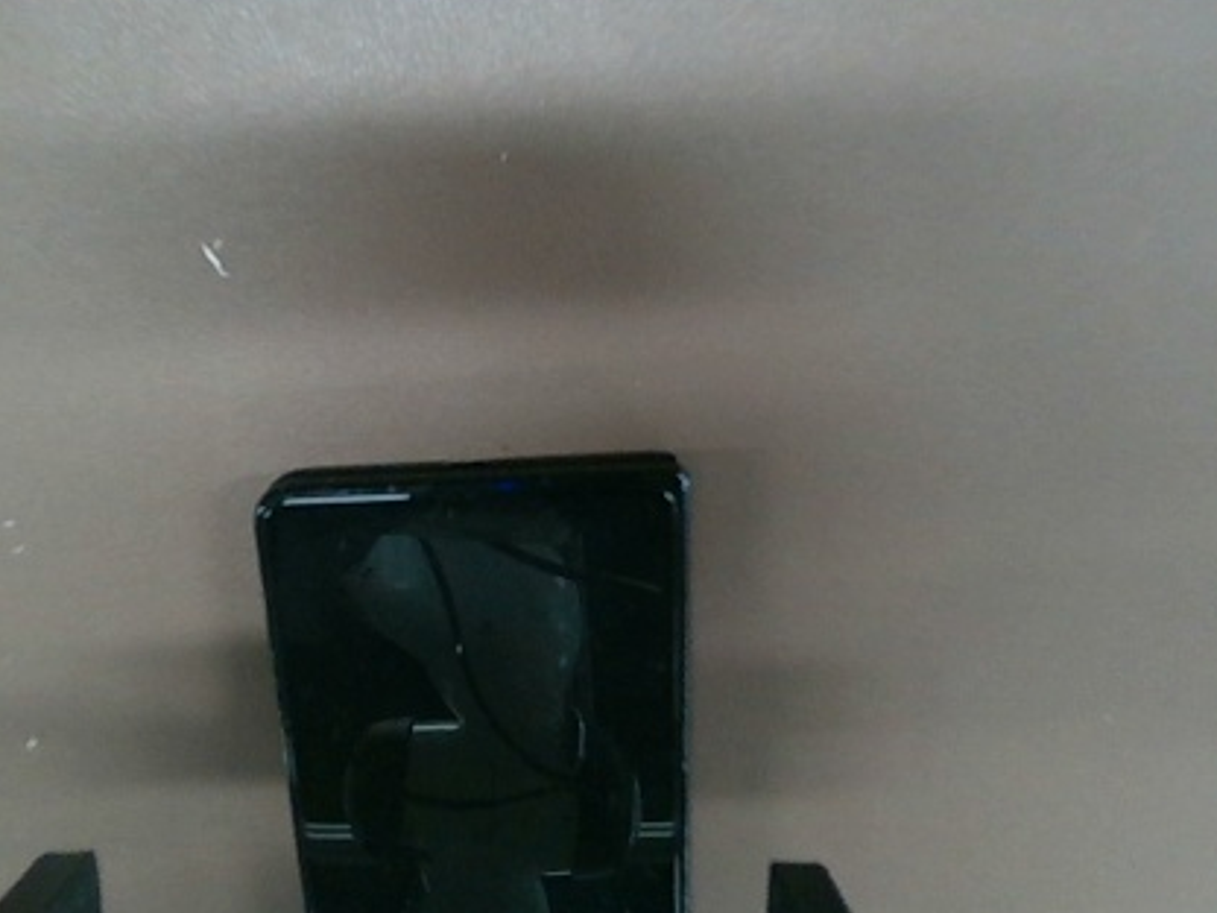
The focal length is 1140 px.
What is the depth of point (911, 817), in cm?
21.8
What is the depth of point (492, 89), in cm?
17.5
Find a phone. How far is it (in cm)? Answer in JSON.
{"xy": [475, 618], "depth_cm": 19.1}
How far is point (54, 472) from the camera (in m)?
0.193
